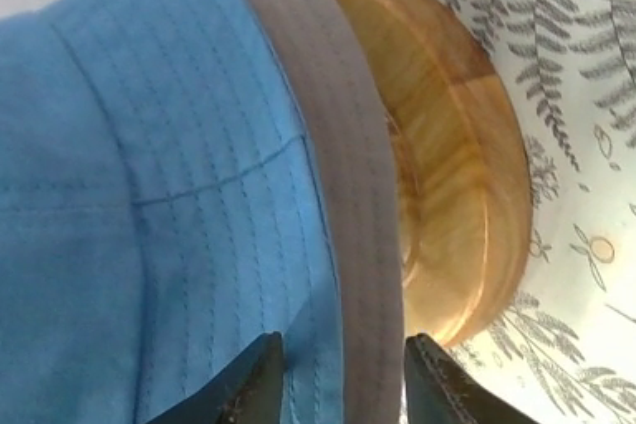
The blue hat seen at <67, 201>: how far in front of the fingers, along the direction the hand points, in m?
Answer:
Roughly 0.024 meters.
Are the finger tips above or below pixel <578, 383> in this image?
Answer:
In the image, the finger tips are above pixel <578, 383>.
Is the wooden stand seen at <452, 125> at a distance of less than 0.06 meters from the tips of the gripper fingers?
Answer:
no
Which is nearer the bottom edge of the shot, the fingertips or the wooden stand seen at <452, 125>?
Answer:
The fingertips are nearer the bottom of the shot than the wooden stand seen at <452, 125>.
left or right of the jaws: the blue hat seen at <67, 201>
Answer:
Hmm, left.
